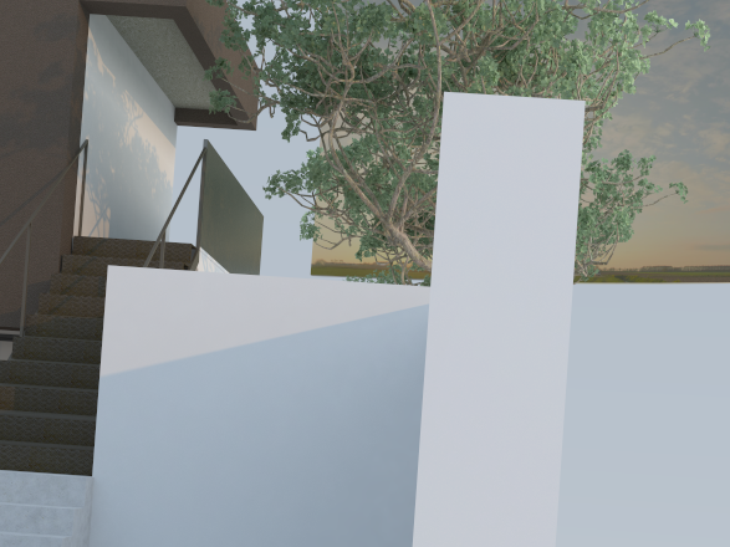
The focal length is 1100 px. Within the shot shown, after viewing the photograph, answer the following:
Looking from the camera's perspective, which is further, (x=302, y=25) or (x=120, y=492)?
(x=302, y=25)

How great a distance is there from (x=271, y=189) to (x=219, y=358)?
10.9 feet

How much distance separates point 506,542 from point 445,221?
1117 mm

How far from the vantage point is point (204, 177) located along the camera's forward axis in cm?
1087

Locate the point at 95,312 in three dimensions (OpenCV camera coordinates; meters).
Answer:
(-2.33, 0.35, 9.74)

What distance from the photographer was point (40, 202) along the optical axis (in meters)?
10.4

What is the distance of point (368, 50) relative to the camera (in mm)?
9992

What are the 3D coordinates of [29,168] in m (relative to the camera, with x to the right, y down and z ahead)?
(-3.05, -0.92, 10.51)

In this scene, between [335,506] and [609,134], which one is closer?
[335,506]

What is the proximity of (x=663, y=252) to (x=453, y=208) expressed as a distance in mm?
17588

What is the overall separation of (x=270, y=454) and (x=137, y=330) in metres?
1.30

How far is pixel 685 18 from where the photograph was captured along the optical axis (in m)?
21.3

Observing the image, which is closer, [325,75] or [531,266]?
[531,266]

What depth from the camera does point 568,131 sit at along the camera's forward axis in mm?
3854

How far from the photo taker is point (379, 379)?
778 centimetres

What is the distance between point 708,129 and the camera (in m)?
20.7

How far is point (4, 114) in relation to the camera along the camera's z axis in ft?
34.8

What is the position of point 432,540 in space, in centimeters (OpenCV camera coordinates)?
(23, 90, 364)

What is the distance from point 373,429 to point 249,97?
273 inches

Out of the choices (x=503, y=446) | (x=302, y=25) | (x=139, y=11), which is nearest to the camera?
(x=503, y=446)

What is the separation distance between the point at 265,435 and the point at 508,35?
4339 mm

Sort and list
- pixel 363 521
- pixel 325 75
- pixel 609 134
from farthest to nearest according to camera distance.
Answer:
pixel 609 134 → pixel 325 75 → pixel 363 521

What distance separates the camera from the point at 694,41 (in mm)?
21139
